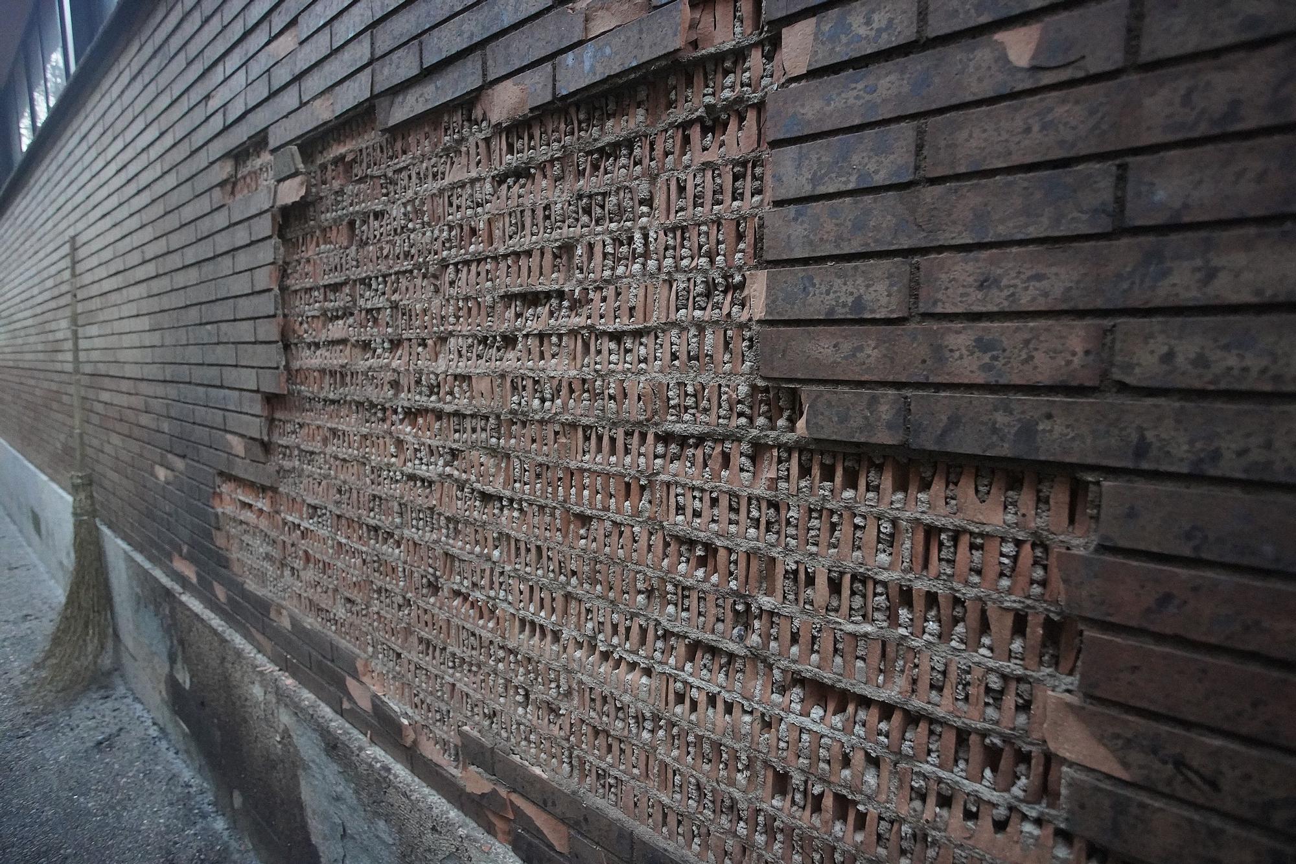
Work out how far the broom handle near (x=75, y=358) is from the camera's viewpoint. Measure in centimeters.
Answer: 246.4 cm.
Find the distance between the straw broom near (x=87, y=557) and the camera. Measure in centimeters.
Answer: 245.2 cm.
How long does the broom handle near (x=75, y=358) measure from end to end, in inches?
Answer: 29.2 in.
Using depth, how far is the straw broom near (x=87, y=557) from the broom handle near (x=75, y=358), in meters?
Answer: 0.604 m.
